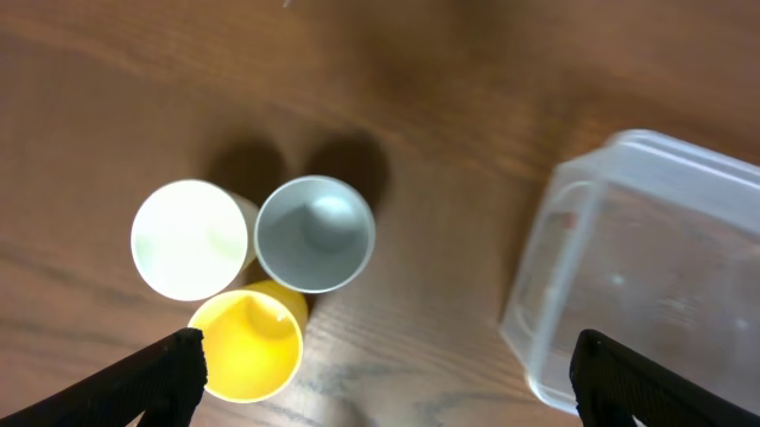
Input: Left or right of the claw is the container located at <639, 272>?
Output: right
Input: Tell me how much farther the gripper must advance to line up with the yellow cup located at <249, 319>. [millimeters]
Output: 189
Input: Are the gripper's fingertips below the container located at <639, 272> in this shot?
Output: Yes.
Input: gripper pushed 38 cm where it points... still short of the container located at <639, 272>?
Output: No.
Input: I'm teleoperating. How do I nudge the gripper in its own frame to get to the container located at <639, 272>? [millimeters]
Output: 228 to the right, 122 down, 211 forward
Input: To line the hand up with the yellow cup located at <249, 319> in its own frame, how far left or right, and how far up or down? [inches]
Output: 4.5 to the left, 6.2 down
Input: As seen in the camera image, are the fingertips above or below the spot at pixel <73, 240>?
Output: Below.
